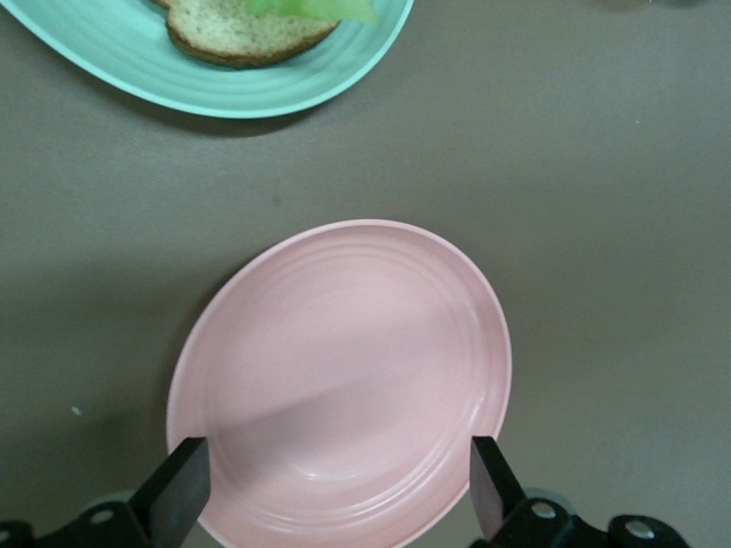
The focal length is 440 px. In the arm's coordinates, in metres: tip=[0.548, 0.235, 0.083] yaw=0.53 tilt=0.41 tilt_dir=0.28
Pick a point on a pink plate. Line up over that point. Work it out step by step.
Pink plate: at (340, 371)
Where the gripper would land: (289, 366)
Offset right in the image ≈ 0.030 m
Offset up in the image ≈ -0.008 m
Image right, in the arm's axes = (cos(yaw), sin(yaw)) = (cos(0.53), sin(0.53)) = (0.863, 0.506)
Image up, in the arm's axes = (-sin(yaw), cos(yaw)) = (-0.506, 0.863)
Move = offset right × image right + offset up × image up = 0.030 × (0.863, 0.506) + (-0.008) × (-0.506, 0.863) = (0.030, 0.008) m
Goal = tip + move = (0.548, 0.235) + (0.030, 0.008) = (0.578, 0.243) m
Distance to move = √(0.030² + 0.008²) = 0.031 m
Lined up before moving (within 0.02 m)? 0.031 ≥ 0.02, so no
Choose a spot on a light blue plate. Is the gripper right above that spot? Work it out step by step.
Light blue plate: at (115, 39)
Where the gripper would land: (289, 366)
Offset right in the image ≈ -0.066 m
Offset up in the image ≈ 0.158 m
Image right, in the arm's axes = (cos(yaw), sin(yaw)) = (cos(0.53), sin(0.53)) = (0.863, 0.506)
Image up, in the arm's axes = (-sin(yaw), cos(yaw)) = (-0.506, 0.863)
Move = offset right × image right + offset up × image up = -0.066 × (0.863, 0.506) + 0.158 × (-0.506, 0.863) = (-0.137, 0.103) m
Goal = tip + move = (0.548, 0.235) + (-0.137, 0.103) = (0.411, 0.338) m
Distance to move = √((-0.137)² + 0.103²) = 0.171 m
Lined up (within 0.02 m)? 0.171 ≥ 0.02, so no
